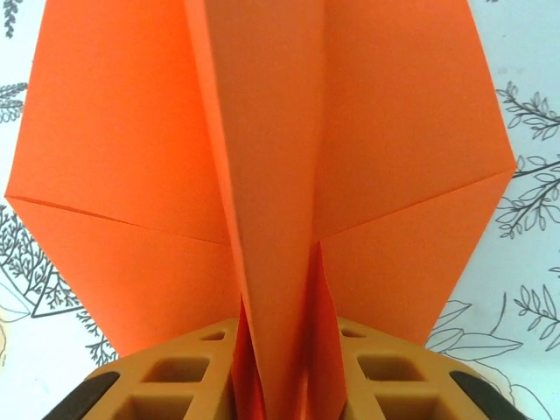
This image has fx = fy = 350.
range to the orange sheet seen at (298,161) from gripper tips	4.8 cm
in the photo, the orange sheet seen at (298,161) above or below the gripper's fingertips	above
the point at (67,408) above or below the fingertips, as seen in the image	below
